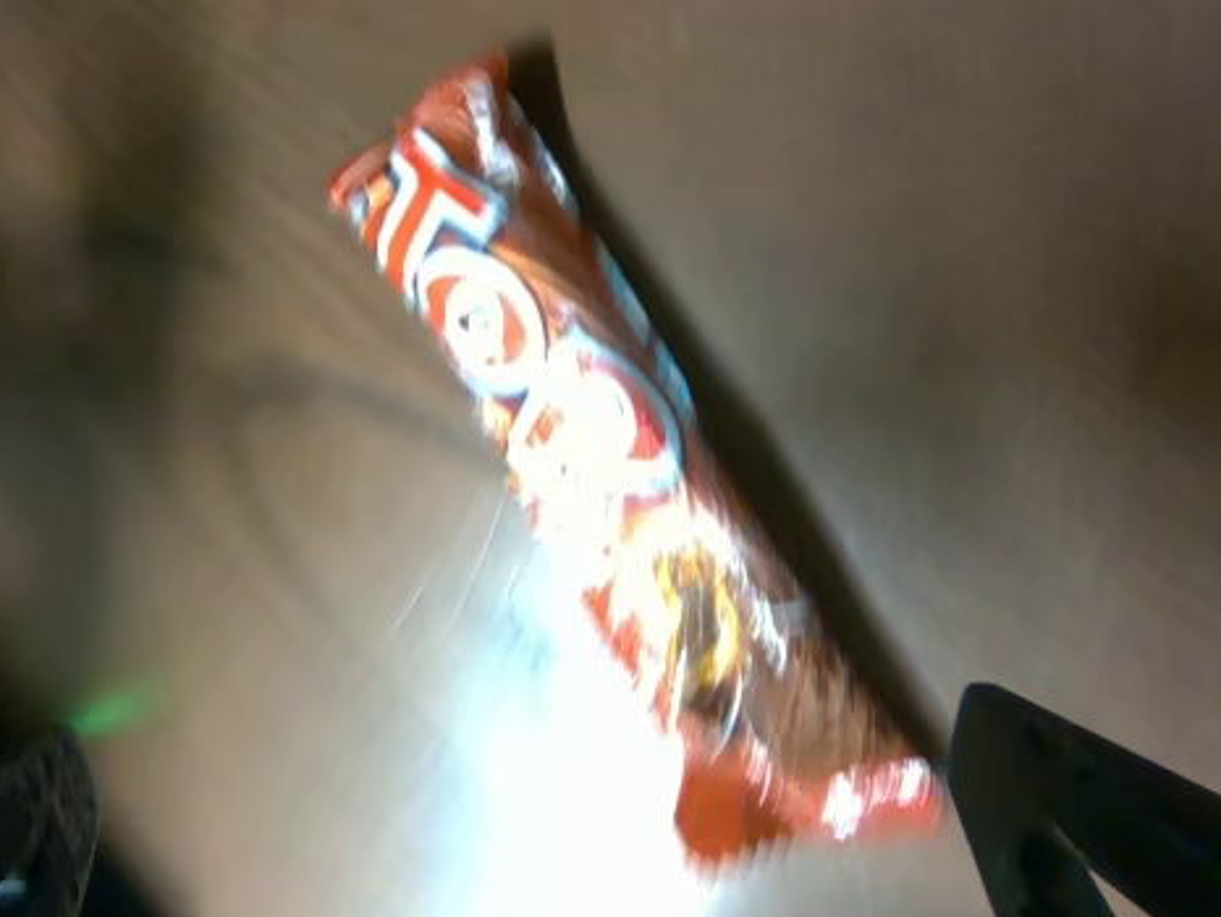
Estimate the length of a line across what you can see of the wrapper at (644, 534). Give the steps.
True size ≈ 16.5 cm
Edge pixels: (399, 122), (825, 838)
Apparent size = √((825 − 399)² + (838 − 122)²) = 833 px
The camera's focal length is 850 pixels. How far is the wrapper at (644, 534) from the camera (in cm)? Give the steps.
Depth = focal length × true size ÷ apparent size = 850 × 16.5 ÷ 833 = 16.8 cm
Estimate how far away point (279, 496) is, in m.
0.234
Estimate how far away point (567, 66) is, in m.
0.182
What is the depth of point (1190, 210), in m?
0.136
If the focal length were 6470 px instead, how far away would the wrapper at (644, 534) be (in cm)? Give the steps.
Depth = focal length × true size ÷ apparent size = 6470 × 16.5 ÷ 833 = 128.2 cm
